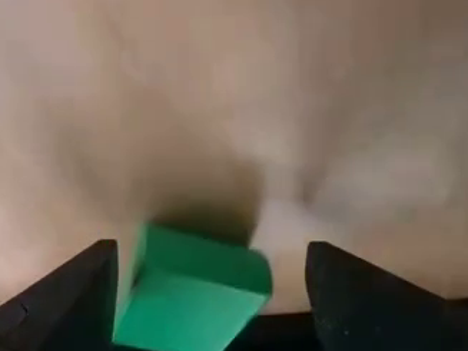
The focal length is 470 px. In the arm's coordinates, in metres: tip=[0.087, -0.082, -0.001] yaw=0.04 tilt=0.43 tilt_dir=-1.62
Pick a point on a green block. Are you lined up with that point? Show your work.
Green block: at (188, 290)
Where the gripper would land: (212, 268)
Offset right in the picture ≈ -0.006 m
Offset up in the picture ≈ -0.002 m
Picture right, in the arm's axes = (cos(yaw), sin(yaw)) = (cos(0.04), sin(0.04)) = (0.999, 0.040)
Picture up, in the arm's axes = (-sin(yaw), cos(yaw)) = (-0.040, 0.999)
Move = offset right * picture right + offset up * picture up = -0.006 * (0.999, 0.040) + (-0.002) * (-0.040, 0.999) = (-0.006, -0.002) m
Target = tip + move = (0.087, -0.082) + (-0.006, -0.002) = (0.081, -0.084) m
Distance to move = sqrt((-0.006)^2 + (-0.002)^2) = 0.006 m
Lined up (within 0.02 m)? 0.006 < 0.02, so yes
